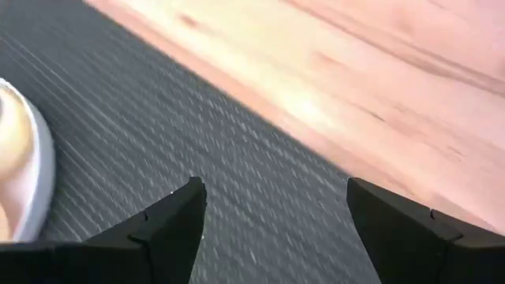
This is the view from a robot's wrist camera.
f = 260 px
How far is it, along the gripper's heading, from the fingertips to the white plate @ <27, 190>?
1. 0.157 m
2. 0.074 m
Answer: 2
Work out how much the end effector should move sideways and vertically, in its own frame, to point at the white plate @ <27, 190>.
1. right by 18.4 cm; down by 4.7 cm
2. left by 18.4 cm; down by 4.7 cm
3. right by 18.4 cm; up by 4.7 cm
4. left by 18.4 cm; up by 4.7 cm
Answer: 2
